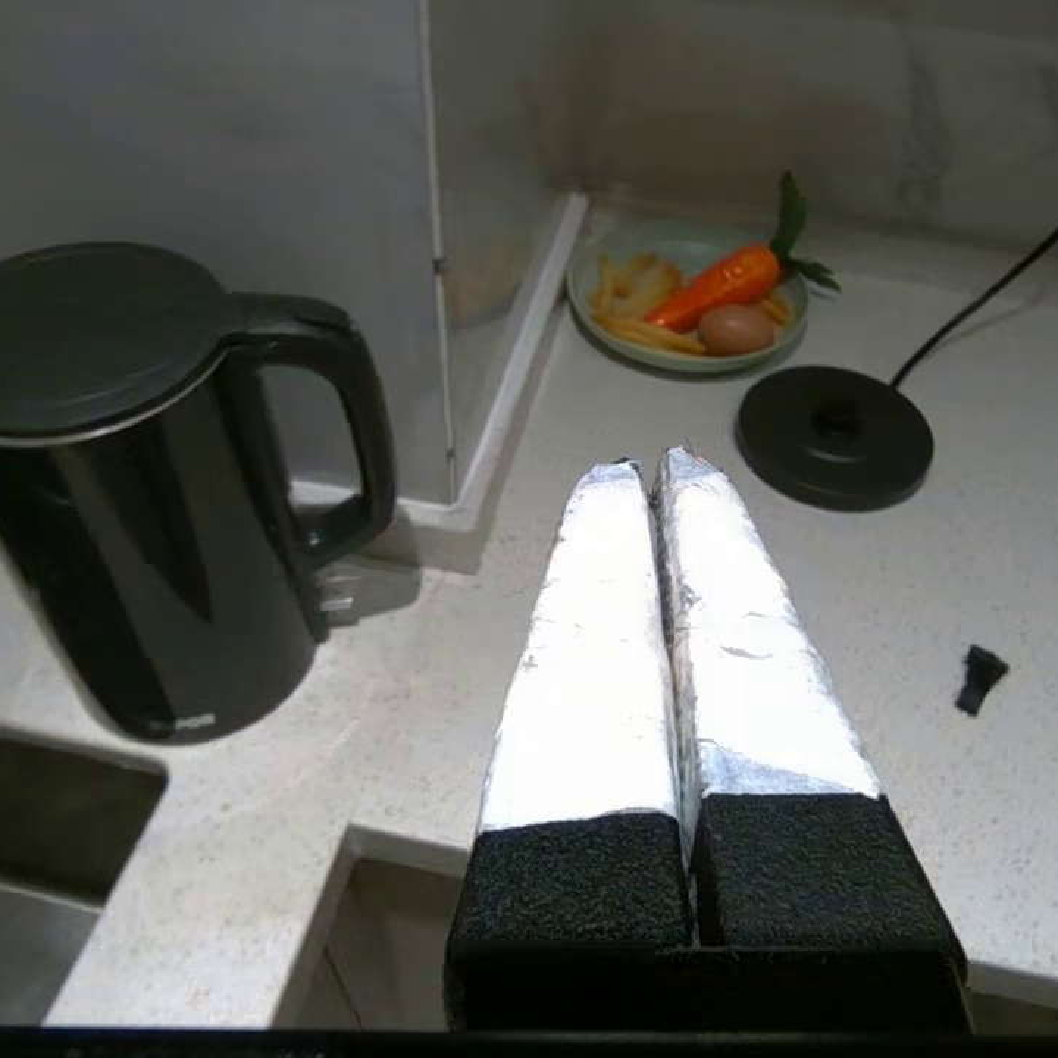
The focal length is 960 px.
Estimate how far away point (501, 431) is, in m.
0.640
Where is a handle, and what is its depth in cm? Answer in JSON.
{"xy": [297, 328], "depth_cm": 40.1}
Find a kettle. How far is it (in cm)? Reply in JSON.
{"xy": [81, 362], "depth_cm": 37.2}
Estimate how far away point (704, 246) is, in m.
0.833
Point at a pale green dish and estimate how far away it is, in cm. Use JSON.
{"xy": [688, 244], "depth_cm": 83.4}
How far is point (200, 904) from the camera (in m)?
0.458
